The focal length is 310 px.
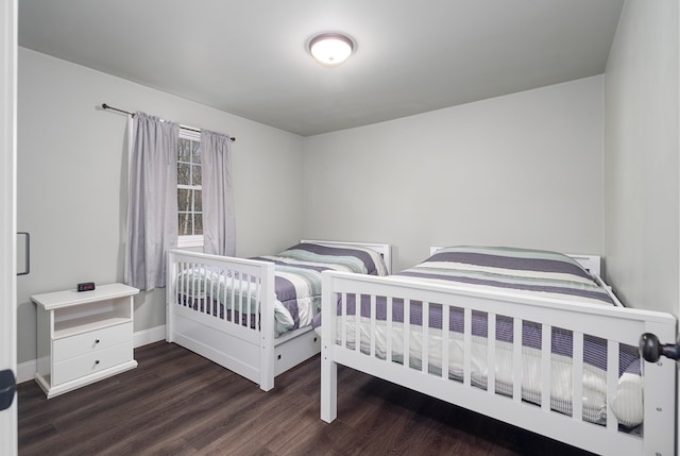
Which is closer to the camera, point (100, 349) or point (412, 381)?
point (412, 381)

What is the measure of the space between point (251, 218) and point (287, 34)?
214 cm

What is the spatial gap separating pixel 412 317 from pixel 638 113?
141cm

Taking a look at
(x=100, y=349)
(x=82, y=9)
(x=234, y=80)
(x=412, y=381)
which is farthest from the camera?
(x=234, y=80)

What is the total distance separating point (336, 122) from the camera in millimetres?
3746

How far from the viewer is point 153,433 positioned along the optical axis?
165 cm

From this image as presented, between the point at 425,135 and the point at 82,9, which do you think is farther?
the point at 425,135

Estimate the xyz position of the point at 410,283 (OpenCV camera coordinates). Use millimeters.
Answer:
(328, 257, 1461)

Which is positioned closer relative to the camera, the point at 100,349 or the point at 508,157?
the point at 100,349

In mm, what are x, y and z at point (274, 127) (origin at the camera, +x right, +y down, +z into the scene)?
(-816, -1260, 3924)

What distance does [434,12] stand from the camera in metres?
1.77

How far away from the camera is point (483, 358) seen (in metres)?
1.31

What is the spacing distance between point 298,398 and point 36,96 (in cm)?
274

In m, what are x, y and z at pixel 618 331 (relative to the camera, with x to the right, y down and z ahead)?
(0.91, 0.34, 1.03)

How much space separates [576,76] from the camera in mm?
2521

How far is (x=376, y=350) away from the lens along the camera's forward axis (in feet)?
5.24

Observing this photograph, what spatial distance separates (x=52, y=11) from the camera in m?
1.79

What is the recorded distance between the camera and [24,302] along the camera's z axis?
2170 mm

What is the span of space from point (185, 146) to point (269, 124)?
1085 millimetres

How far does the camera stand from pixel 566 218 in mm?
2654

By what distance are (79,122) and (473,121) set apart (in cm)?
338

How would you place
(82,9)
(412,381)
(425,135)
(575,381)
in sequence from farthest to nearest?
(425,135), (82,9), (412,381), (575,381)

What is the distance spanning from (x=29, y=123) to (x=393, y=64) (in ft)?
8.57
